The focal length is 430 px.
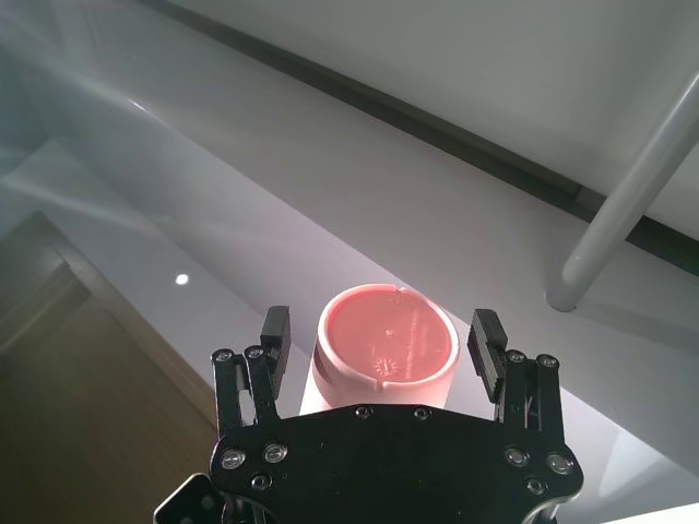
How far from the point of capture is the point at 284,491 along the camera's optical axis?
0.317ft

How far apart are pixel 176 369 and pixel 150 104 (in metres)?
0.717

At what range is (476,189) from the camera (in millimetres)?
883

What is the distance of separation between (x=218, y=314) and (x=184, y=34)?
2.818 ft

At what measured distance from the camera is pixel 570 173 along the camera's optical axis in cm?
81.0

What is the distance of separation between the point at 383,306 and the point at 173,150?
39.11 inches

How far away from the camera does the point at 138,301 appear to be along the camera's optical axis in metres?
1.332

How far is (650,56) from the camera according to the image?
615mm

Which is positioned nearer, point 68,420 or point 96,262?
point 68,420

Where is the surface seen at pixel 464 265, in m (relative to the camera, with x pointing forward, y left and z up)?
(0.736, -0.192, 0.002)

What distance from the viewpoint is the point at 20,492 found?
1.110 metres

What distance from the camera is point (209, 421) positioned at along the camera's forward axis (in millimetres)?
1192

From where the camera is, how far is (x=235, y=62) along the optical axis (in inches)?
46.56

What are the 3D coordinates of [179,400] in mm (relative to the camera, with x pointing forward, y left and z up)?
(1236, 497, -385)

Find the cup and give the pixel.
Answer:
(382, 355)

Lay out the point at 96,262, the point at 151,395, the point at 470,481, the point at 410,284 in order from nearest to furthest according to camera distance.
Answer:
the point at 470,481, the point at 410,284, the point at 151,395, the point at 96,262

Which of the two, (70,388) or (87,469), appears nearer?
(87,469)

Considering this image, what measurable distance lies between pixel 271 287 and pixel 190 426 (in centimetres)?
47.8
